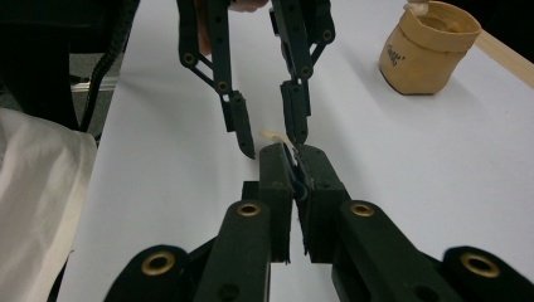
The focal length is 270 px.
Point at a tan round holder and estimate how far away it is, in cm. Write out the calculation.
Position in the image: (431, 40)
Edge pixels: (395, 27), (455, 67)
Span in pixels = √((455 − 395)² + (67 − 27)²) = 72 px
Actual span ≈ 7.4 cm
Distance from the camera = focal length × actual span ÷ span in pixels = 270 × 7.4 ÷ 72 = 27.8 cm
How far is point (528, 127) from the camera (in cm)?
28.8
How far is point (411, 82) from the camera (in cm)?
29.7
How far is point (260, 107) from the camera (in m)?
0.28
